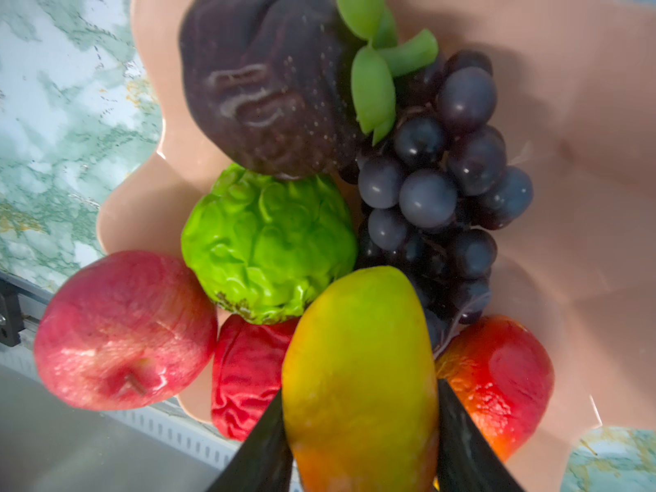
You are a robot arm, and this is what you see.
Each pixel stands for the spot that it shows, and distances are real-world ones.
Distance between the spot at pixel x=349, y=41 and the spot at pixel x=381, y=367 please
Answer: Approx. 3.1 in
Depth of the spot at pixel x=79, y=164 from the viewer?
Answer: Approx. 8.8 in
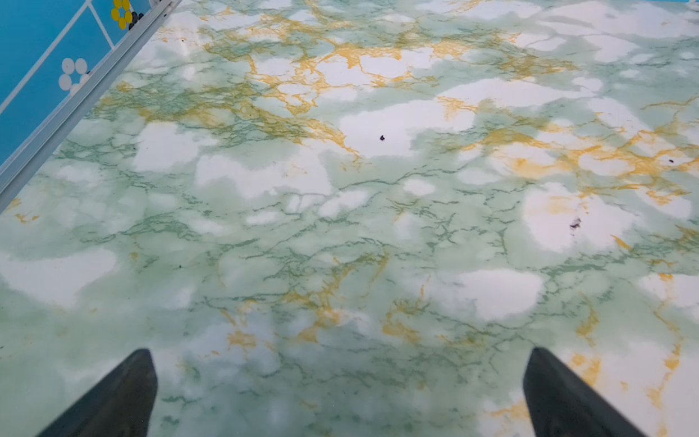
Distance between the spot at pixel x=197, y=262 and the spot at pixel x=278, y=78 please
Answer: Approx. 5.8 in
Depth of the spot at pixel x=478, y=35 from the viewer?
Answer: Approx. 12.1 in
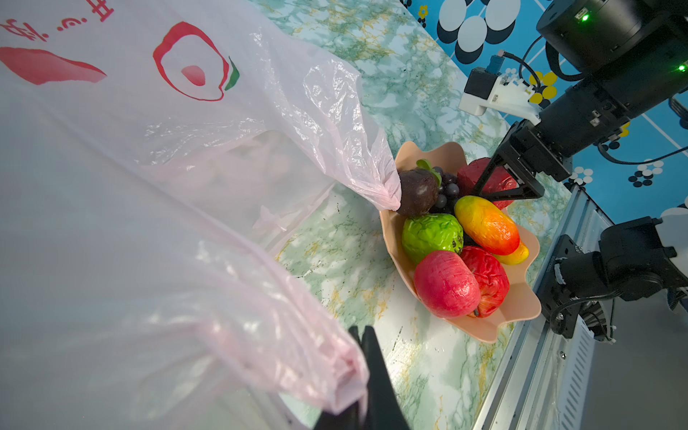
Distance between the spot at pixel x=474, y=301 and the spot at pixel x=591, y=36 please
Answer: Approx. 9.0 in
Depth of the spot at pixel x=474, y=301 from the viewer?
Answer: Approx. 8.7 in
